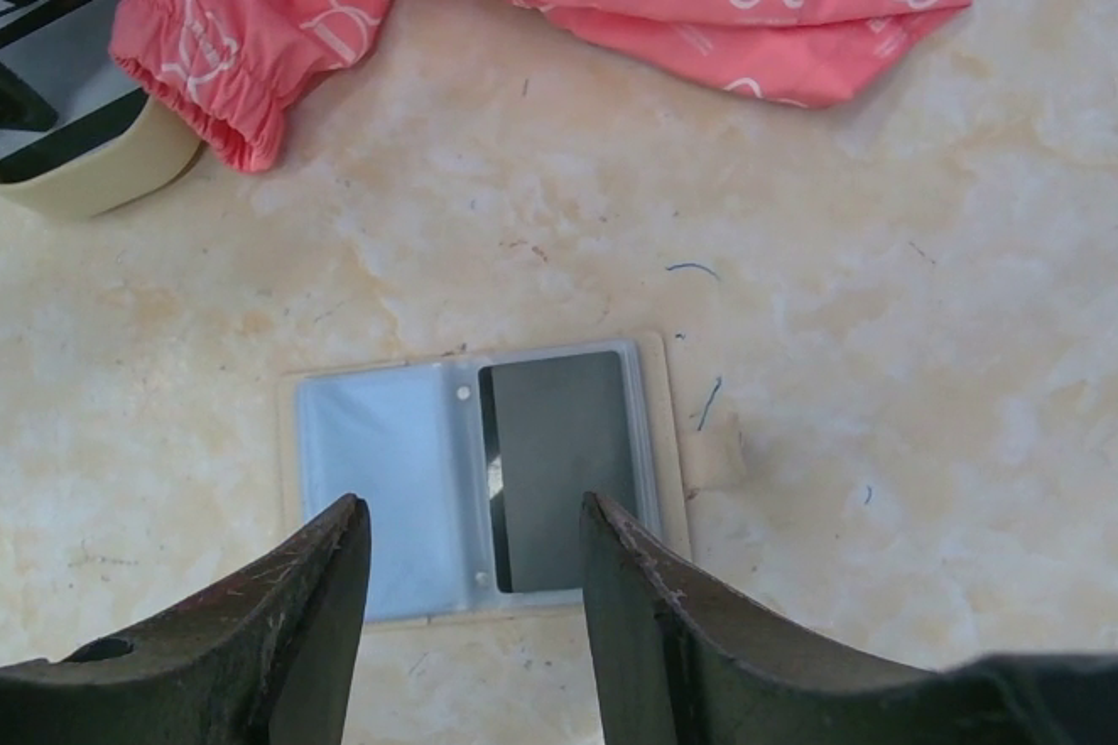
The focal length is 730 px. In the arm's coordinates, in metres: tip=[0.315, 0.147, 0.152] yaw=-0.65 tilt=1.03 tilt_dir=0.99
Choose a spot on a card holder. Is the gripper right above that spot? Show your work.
Card holder: at (385, 473)
Spot straight below the gripper: (517, 518)
Error right in the image ≈ -0.052 m
Error up in the image ≈ 0.017 m
Image right, in the arm's axes = (cos(yaw), sin(yaw)) = (cos(-0.65), sin(-0.65)) = (0.796, -0.605)
Image up, in the arm's axes = (-sin(yaw), cos(yaw)) = (0.605, 0.796)
Move = error right · image right + error up · image up = -0.052 · (0.796, -0.605) + 0.017 · (0.605, 0.796) = (-0.031, 0.045) m
New position = tip + move = (0.315, 0.147) + (-0.031, 0.045) = (0.284, 0.192) m
Length of the move = √((-0.031)² + 0.045²) = 0.055 m
Lined up (within 0.02 m)? 0.055 ≥ 0.02, so no
